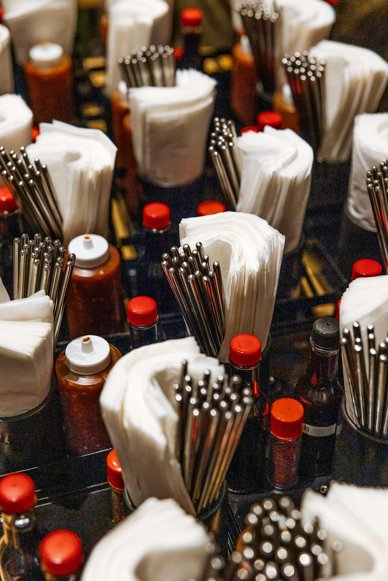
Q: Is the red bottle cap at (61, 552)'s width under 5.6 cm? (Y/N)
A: Y
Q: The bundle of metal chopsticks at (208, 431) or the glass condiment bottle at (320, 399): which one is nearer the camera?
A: The bundle of metal chopsticks, by the look of it.
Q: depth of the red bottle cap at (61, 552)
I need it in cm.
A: The red bottle cap at (61, 552) sits about 77.7 cm away.
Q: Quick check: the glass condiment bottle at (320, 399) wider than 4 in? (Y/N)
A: N
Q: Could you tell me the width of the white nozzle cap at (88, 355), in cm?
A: Probably around 4.5 cm.
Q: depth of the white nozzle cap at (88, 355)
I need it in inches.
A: Roughly 36.6 in.
